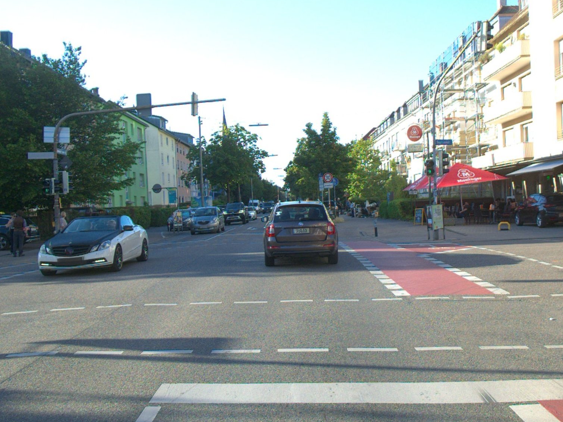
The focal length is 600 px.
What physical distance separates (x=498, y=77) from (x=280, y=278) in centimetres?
3187

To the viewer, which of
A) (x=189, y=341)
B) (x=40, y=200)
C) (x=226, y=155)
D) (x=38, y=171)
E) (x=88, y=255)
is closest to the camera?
(x=189, y=341)

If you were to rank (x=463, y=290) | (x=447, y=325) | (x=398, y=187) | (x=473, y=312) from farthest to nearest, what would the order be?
(x=398, y=187)
(x=463, y=290)
(x=473, y=312)
(x=447, y=325)

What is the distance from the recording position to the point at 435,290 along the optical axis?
31.6 ft

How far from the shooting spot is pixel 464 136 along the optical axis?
44754 mm

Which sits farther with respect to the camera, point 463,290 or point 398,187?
point 398,187

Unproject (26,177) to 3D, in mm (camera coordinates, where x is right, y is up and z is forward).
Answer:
(-12846, 1588, 31014)

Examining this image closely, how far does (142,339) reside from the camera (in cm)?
679

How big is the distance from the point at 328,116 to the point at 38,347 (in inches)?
1525

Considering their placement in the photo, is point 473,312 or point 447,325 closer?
point 447,325

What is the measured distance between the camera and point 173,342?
261 inches

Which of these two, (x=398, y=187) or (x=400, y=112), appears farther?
(x=400, y=112)

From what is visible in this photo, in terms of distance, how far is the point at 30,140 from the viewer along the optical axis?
2972 centimetres

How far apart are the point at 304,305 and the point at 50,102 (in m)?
26.8

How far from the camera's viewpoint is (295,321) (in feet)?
24.6

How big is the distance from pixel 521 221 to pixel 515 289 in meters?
20.2

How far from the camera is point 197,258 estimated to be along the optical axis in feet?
56.3

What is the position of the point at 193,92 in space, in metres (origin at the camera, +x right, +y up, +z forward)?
(-3.56, 4.54, 24.49)

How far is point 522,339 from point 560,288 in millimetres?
3341

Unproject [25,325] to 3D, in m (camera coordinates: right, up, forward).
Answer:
(-3.41, -1.46, 8.20)

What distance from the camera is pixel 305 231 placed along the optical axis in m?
13.0

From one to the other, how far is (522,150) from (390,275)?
2511 centimetres

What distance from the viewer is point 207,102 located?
24.6m
